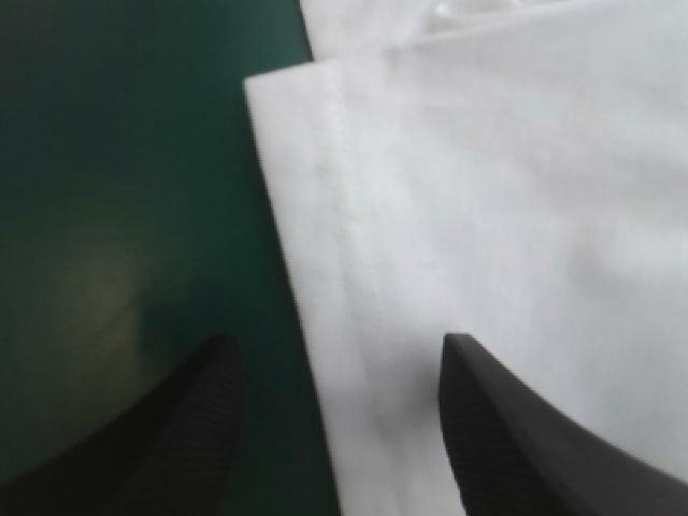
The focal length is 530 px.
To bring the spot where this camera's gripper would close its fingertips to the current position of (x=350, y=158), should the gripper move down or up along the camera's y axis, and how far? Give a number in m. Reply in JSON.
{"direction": "up", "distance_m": 0.049}

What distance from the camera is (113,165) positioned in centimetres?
12.8

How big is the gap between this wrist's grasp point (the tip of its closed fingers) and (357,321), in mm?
15

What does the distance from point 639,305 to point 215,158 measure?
0.111 m

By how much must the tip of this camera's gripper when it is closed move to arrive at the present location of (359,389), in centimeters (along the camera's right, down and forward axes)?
(0.3, 0.8, 1.3)

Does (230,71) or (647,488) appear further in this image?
(230,71)

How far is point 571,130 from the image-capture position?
0.429ft

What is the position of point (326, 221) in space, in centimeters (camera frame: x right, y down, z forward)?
(-0.3, -0.2, 12.9)

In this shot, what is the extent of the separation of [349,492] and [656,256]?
9.7cm

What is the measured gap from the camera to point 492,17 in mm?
128

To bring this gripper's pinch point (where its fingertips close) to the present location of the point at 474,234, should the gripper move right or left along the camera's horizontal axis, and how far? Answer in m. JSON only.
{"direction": "right", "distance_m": 0.032}

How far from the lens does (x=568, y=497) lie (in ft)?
0.202

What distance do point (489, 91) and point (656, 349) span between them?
0.077 m

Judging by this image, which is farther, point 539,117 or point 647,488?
point 539,117

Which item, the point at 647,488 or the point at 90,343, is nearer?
the point at 647,488

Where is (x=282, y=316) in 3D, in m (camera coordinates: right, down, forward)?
(-0.014, 0.021, 0.133)

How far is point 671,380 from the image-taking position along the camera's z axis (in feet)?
0.445

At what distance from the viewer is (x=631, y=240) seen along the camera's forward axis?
0.134 metres

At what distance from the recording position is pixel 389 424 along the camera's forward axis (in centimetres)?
13.4

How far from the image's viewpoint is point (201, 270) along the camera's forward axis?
13.1cm

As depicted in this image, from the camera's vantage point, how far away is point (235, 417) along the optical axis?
0.113 metres

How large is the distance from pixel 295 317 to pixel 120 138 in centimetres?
6.0

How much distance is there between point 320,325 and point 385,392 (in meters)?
0.024

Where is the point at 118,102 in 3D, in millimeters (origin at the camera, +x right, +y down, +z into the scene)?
(-53, -31, 127)

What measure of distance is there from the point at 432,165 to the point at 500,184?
0.017 m
